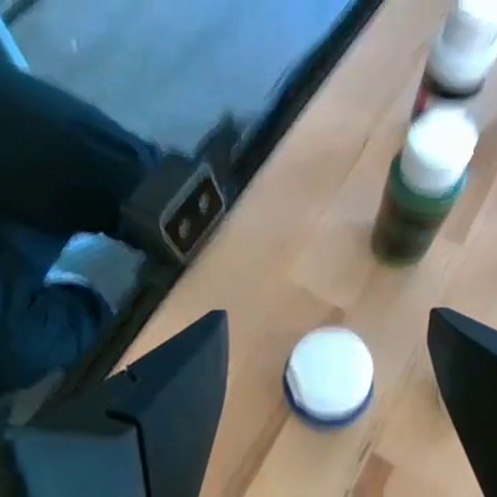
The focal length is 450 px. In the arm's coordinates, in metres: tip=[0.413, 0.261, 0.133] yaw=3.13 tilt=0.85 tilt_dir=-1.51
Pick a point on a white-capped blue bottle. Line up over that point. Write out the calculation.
White-capped blue bottle: pixel (327, 376)
Going straight down, the gripper lands at: (337, 361)
Gap right in the picture ≈ -0.003 m
Gap up in the picture ≈ -0.004 m
Picture right, in the arm's axes = (cos(yaw), sin(yaw)) = (cos(3.13), sin(3.13)) = (-1.000, 0.012)
Picture up, in the arm's axes = (-sin(yaw), cos(yaw)) = (-0.012, -1.000)
Move = gap right × picture right + gap up × picture up = -0.003 × (-1.000, 0.012) + (-0.004) × (-0.012, -1.000) = (0.003, 0.004) m
Target = tip + move = (0.413, 0.261) + (0.003, 0.004) = (0.416, 0.265) m
Distance to move = √(0.003² + 0.004²) = 0.005 m
Lined up before the move (within 0.02 m)? 0.005 < 0.02, so yes
